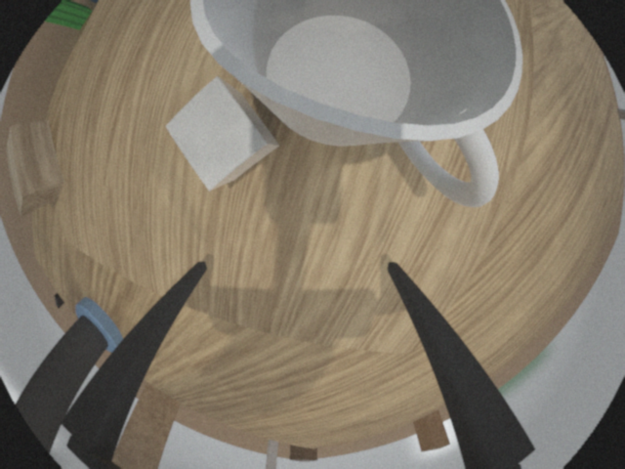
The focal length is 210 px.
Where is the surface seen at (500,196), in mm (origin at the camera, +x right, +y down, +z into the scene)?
(145, -29, 118)

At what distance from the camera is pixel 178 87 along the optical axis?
0.299 feet

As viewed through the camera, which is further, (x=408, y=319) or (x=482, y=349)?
(x=482, y=349)

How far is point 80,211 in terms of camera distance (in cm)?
11.8

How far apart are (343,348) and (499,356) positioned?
0.304m

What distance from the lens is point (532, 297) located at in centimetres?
16.6

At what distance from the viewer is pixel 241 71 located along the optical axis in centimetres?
2.9

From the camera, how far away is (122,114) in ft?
0.303

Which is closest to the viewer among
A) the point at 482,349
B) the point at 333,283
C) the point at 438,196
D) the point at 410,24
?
the point at 410,24

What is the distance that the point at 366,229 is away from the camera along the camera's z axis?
128 mm

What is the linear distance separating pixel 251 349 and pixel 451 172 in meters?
0.216

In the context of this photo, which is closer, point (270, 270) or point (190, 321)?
point (270, 270)

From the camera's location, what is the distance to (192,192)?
0.386ft

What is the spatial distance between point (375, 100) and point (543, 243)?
9.45 inches

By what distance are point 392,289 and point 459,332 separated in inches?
4.80

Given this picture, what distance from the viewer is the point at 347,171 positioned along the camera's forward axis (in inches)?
4.51

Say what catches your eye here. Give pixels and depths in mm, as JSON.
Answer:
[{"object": "block", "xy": [220, 134], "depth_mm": 75}, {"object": "mug", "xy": [377, 73], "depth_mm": 89}]

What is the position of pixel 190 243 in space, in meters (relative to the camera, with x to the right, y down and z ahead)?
(-0.084, 0.006, 0.131)
